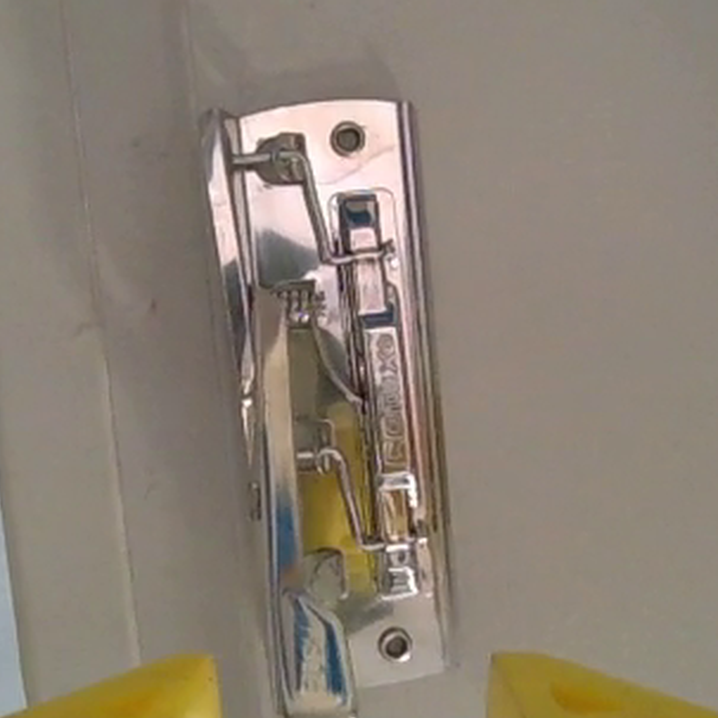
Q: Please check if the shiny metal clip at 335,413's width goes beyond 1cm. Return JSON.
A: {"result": true}
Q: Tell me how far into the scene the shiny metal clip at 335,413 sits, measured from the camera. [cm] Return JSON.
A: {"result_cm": 16.3}
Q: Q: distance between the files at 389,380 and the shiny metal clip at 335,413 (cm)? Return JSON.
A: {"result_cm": 1.1}
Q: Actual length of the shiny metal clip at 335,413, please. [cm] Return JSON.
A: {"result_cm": 10.3}
